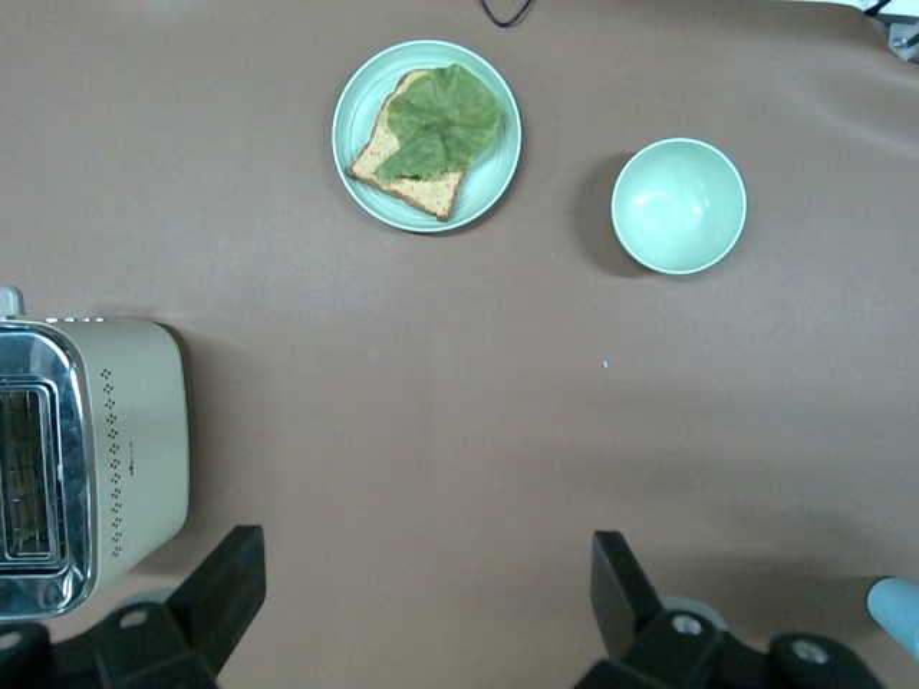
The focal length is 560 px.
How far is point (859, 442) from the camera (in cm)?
62.1
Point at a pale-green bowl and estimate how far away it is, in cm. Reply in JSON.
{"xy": [678, 194], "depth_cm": 59.4}
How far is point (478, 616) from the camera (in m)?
0.64
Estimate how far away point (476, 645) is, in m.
0.64
